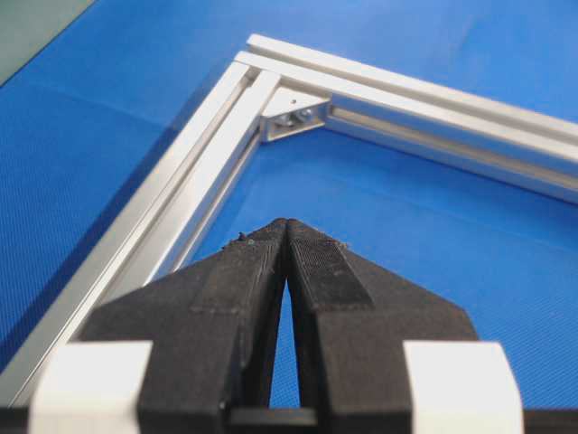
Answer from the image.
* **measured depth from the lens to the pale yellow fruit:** Not visible
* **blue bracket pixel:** No blue bracket visible
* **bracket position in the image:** [293, 112]
